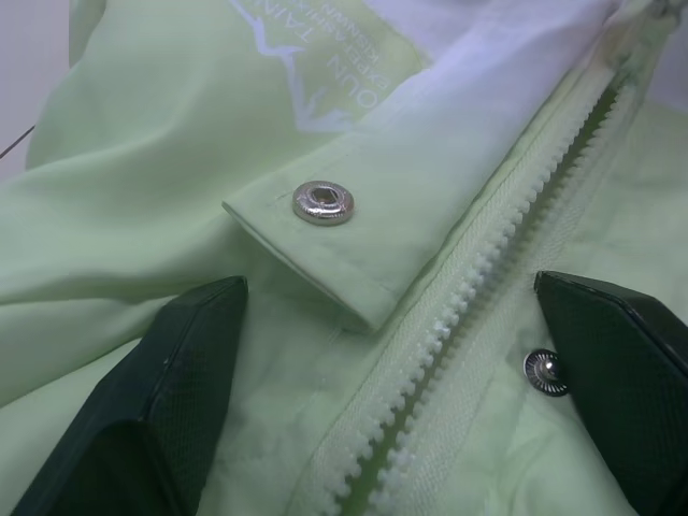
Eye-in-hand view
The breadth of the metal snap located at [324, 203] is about 13 mm.
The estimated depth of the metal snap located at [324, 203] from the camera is 90 mm.
